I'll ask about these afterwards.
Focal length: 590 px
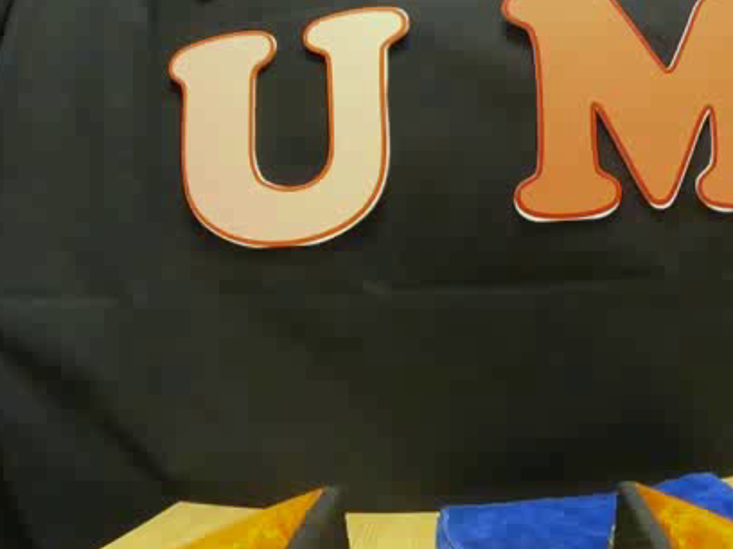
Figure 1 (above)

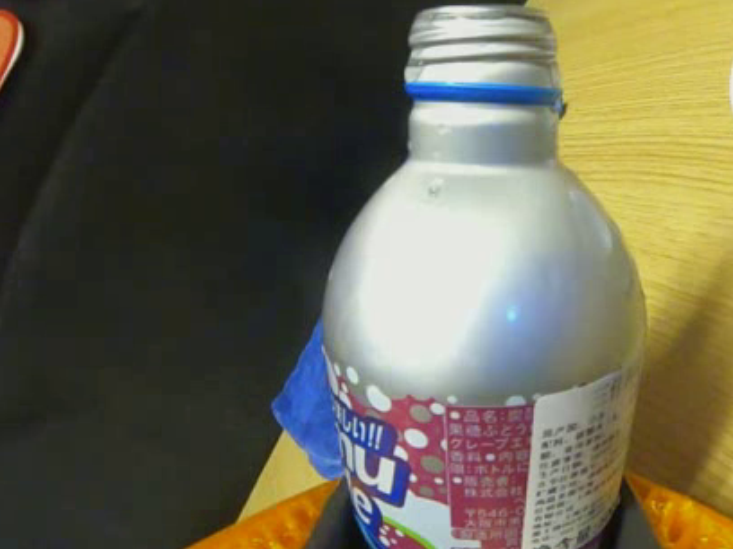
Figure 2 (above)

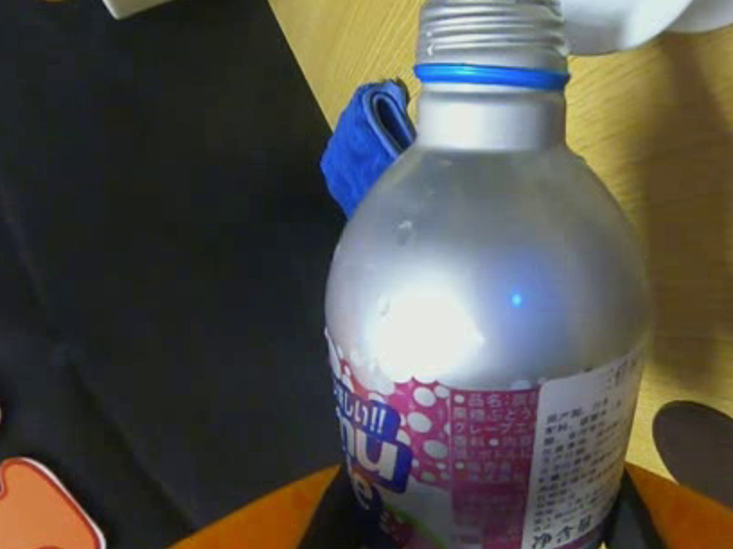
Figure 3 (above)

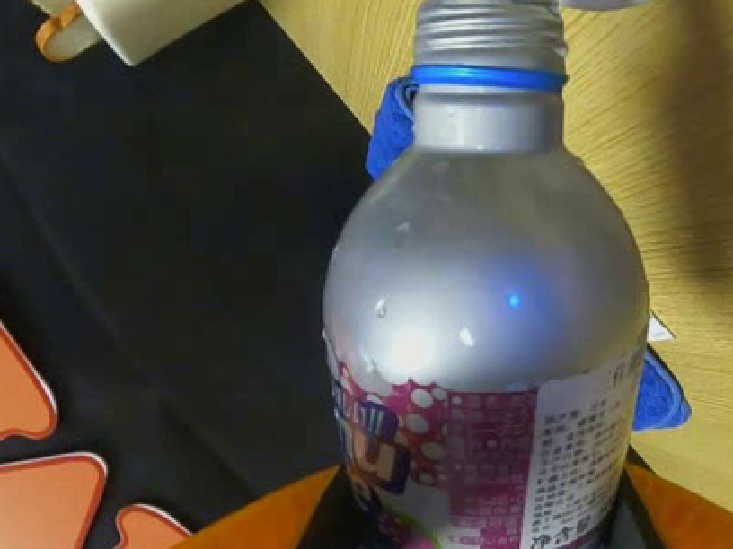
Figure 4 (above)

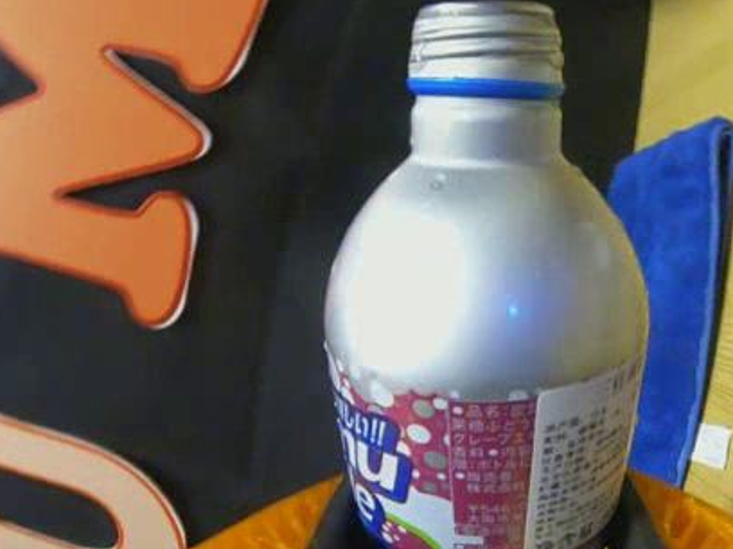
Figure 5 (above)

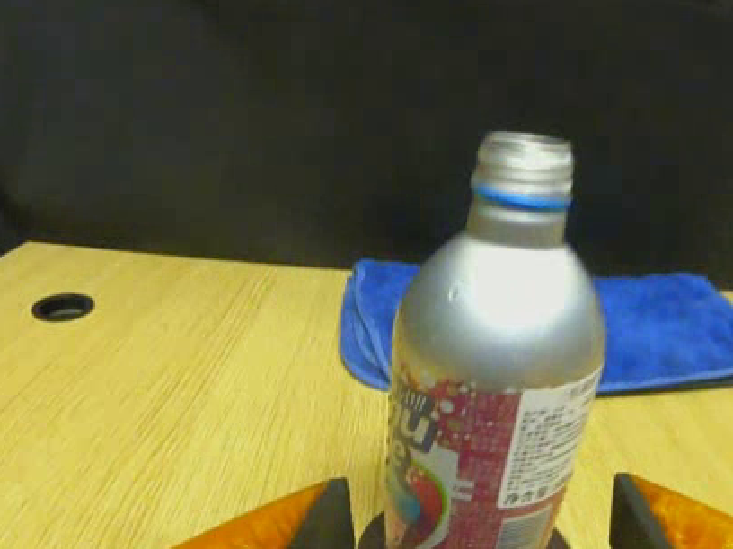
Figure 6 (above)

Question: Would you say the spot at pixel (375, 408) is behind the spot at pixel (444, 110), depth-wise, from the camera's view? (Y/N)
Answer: N

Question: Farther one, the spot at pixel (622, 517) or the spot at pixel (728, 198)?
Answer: The spot at pixel (728, 198)

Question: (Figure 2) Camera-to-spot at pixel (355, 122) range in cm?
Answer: Around 48.7 centimetres

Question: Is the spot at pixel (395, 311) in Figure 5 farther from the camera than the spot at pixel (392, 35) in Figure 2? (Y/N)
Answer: N

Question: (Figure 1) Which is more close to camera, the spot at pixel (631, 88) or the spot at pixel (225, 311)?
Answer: The spot at pixel (631, 88)

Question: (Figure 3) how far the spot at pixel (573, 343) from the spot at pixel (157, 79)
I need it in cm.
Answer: Around 47.6 centimetres

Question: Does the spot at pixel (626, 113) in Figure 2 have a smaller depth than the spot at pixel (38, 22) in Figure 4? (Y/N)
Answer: Y

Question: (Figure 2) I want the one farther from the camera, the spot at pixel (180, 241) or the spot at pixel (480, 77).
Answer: The spot at pixel (180, 241)

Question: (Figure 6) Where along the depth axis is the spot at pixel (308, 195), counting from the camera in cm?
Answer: Around 49.4 centimetres

